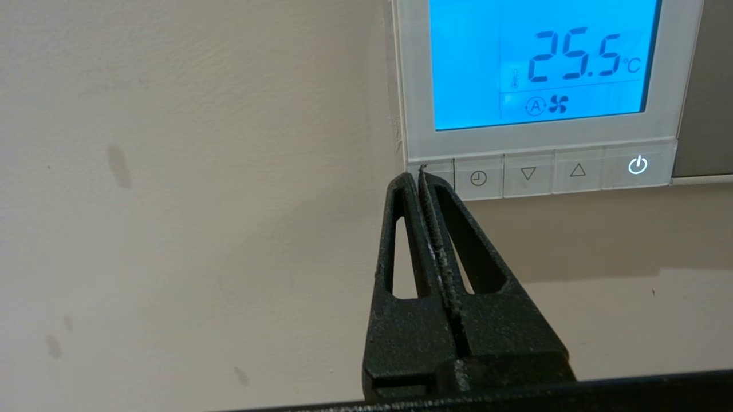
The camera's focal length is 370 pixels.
Which one is deeper in the image, the buttons seen at column 552, row 173 or the point at column 205, row 230?
(A) the point at column 205, row 230
(B) the buttons seen at column 552, row 173
A
I'm trying to tell which is farther from the camera, the point at column 294, row 54 or the point at column 284, row 329.
(A) the point at column 294, row 54
(B) the point at column 284, row 329
B
How far back from the lens is the point at column 199, row 170?
(A) 259 millimeters
(B) 136 millimeters
(C) 492 millimeters
B
